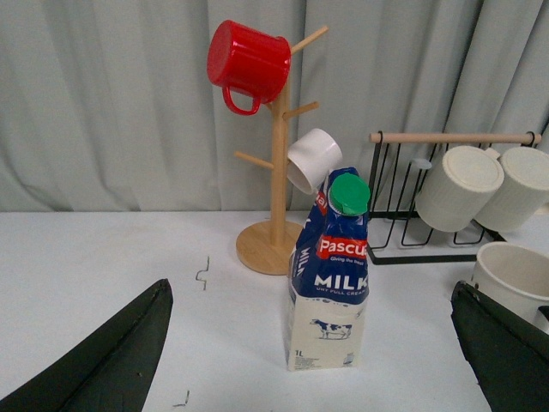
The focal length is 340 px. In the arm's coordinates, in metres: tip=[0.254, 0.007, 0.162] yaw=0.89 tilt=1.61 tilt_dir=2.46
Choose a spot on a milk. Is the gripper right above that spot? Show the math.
Milk: pixel (330, 275)
Spot straight below the gripper: below the image
Offset right in the image ≈ 0.040 m
Offset up in the image ≈ 0.139 m
Image right, in the arm's axes = (cos(yaw), sin(yaw)) = (cos(0.89), sin(0.89)) = (0.629, 0.777)
Image up, in the arm's axes = (-sin(yaw), cos(yaw)) = (-0.777, 0.629)
Move = offset right · image right + offset up · image up = 0.040 · (0.629, 0.777) + 0.139 · (-0.777, 0.629) = (-0.083, 0.119) m
Target = tip + move = (0.254, 0.007) + (-0.083, 0.119) = (0.171, 0.126) m
Length of the move = √((-0.083)² + 0.119²) = 0.145 m
Lined up (within 0.02 m)? 0.145 ≥ 0.02, so no
